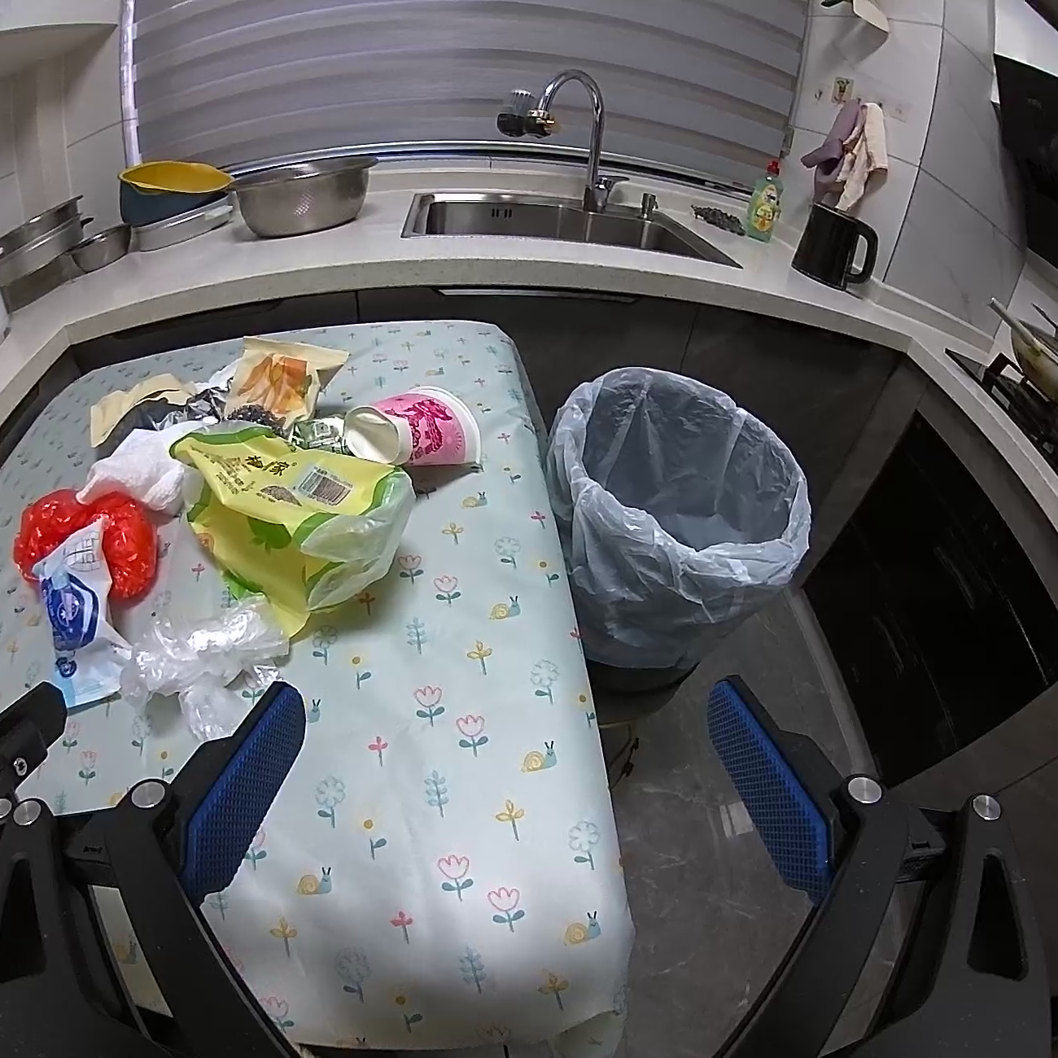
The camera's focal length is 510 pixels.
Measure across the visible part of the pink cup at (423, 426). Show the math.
Actual span ≈ 10.0 cm
Edge pixels: (343, 426), (477, 426)
Span in pixels = 477 − 343 = 134 px
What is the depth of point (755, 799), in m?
0.082
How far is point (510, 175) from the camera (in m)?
0.921
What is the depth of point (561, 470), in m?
0.417
